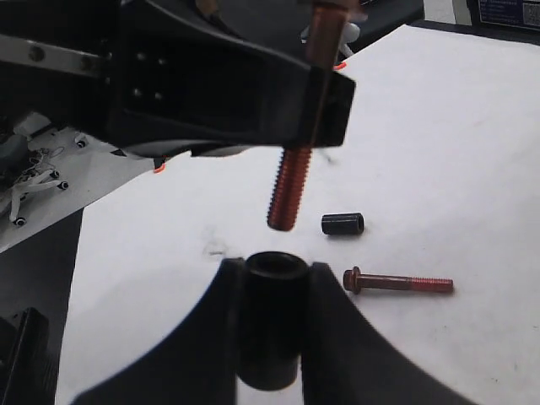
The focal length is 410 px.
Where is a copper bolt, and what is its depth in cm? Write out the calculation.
Location: (355, 280)
Edge pixels: (342, 280), (452, 280)
Apparent size = 452 - 342 = 110 px
Physical size ≈ 7.3 cm
Depth = focal length * physical size / apparent size = 410 * 7.3 / 110 = 27.2 cm
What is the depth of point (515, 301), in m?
0.25
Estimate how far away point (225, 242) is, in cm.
41.9
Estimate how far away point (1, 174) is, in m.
1.74
